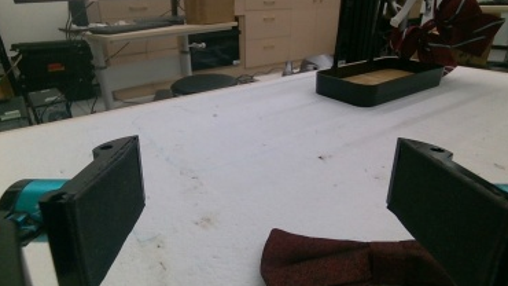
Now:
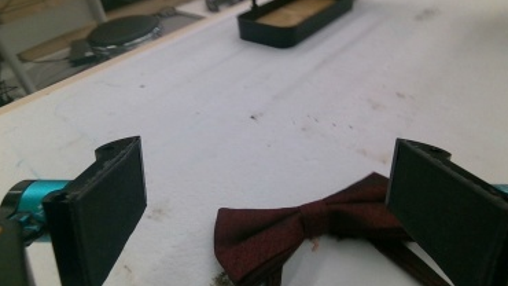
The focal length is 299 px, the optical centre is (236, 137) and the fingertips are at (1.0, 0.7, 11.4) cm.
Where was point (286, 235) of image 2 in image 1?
[349, 266]
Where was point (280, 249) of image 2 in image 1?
[341, 281]
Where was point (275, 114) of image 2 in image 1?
[345, 159]
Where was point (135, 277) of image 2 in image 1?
[168, 275]
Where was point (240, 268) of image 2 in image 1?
out of view
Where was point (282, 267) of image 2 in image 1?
out of view
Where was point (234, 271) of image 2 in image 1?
out of view
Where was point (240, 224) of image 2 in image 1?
[295, 247]
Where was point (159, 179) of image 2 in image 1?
[214, 192]
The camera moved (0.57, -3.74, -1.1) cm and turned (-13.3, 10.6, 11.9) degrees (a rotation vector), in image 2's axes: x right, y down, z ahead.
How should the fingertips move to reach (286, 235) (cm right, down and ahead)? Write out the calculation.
Same point in image 1: (349, 266)
Lens distortion: small
Without the rotation = (349, 266) rotated by (13.3, -10.6, -11.9) degrees = (299, 168)
Shift in y = 168 − 235 = -67 px
Pixels from centre = 168 − 137 = 31 px
Depth = (focal length × move down − pixels from centre × move ahead) / shift = (299 × (-3.74) − 31 × (-1.1)) / (-67) = (-1118.26 − (-34.1)) / (-67) = -1084.16 / (-67) = 16.2 cm
Right of the camera = (x − centre x) × depth / focal length = (286 − 236) × 16.2 / 299 = 2.7 cm
Down from the camera = (y − centre y) × depth / focal length = (235 − 137) × 16.2 / 299 = 5.3 cm
Offset = (right, down, depth) − fingertips = (2.7, 5.3, 16.2) − (1.0, 0.7, 11.4) = (1.7, 4.6, 4.8) cm
Between the fingers? no
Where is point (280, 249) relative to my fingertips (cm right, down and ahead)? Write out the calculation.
Same point in image 1: (341, 281)
Lens distortion: small
Without the rotation = (341, 281) rotated by (13.3, -10.6, -11.9) degrees = (294, 182)
Shift in y = 182 − 249 = -67 px
Pixels from centre = 182 − 137 = 45 px
Depth = (focal length × move down − pixels from centre × move ahead) / shift = (299 × (-3.74) − 45 × (-1.1)) / (-67) = (-1118.26 − (-49.5)) / (-67) = -1068.76 / (-67) = 16.0 cm
Right of the camera = (x − centre x) × depth / focal length = (280 − 236) × 16.0 / 299 = 2.4 cm
Down from the camera = (y − centre y) × depth / focal length = (249 − 137) × 16.0 / 299 = 6.0 cm
Offset = (right, down, depth) − fingertips = (2.4, 6.0, 16.0) − (1.0, 0.7, 11.4) = (1.4, 5.3, 4.6) cm
Between the fingers? no
